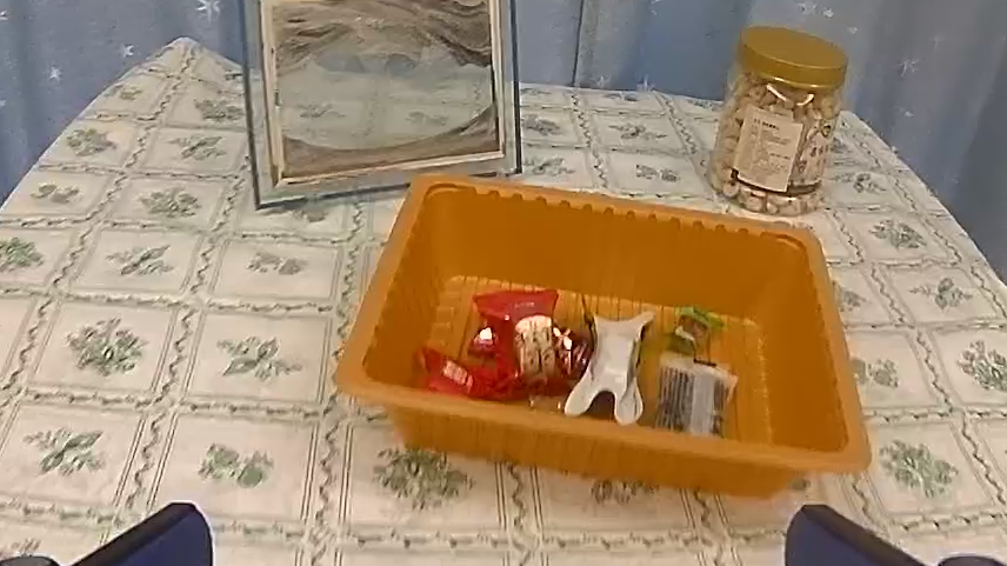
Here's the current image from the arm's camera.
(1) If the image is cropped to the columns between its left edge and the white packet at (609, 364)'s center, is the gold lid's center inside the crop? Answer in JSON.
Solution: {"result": "no"}
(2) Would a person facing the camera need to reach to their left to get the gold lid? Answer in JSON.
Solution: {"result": "yes"}
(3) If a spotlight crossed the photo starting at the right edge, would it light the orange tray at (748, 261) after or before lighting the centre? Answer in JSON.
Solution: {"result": "before"}
